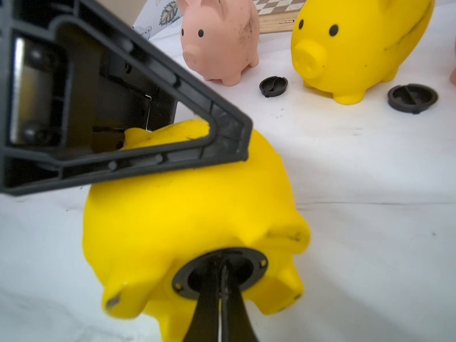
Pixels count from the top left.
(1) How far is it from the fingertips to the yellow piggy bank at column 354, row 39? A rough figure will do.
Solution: roughly 188 millimetres
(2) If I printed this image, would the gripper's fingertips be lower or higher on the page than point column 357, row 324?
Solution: higher
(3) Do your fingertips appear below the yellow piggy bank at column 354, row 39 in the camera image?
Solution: yes
